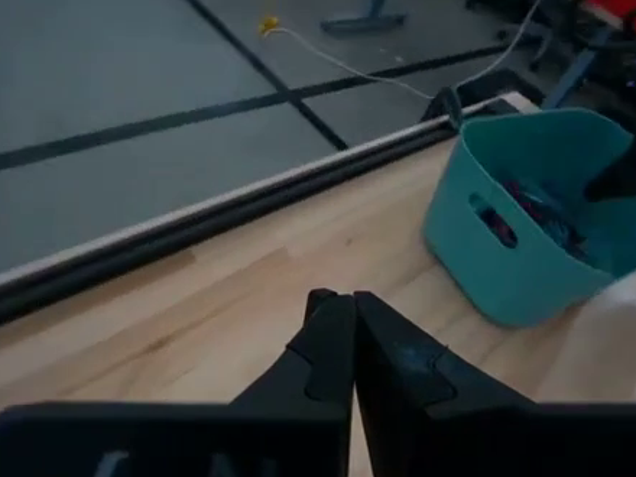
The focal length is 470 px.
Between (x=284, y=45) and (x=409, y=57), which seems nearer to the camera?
(x=284, y=45)

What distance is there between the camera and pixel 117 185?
5.193 feet

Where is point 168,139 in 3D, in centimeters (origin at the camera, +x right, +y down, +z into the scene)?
(-58.0, -38.5, 180.5)

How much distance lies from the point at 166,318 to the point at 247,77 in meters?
2.067

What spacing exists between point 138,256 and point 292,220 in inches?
6.21

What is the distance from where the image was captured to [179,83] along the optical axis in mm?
2052

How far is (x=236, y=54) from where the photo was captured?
2351mm

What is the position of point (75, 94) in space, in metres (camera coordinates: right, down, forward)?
(-0.949, -0.564, 1.809)

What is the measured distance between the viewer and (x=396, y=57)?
2884 mm

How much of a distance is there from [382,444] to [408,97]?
268.7 centimetres

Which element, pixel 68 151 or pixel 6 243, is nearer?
pixel 6 243

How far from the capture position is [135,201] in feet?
5.136

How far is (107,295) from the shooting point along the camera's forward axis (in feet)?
1.202

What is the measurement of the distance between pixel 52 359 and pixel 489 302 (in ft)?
1.203

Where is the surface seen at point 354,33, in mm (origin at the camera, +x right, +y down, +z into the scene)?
(232, -1289, 2929)

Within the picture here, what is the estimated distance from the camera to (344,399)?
0.061 metres

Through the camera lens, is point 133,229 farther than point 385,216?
No

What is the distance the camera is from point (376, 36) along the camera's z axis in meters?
2.995

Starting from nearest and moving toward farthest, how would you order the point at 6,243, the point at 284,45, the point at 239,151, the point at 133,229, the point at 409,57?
the point at 133,229, the point at 6,243, the point at 239,151, the point at 284,45, the point at 409,57

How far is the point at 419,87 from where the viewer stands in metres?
2.709

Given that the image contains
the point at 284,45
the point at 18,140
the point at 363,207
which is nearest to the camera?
the point at 363,207

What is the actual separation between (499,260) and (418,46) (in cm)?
300.4

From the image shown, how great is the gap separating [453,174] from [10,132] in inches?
66.07
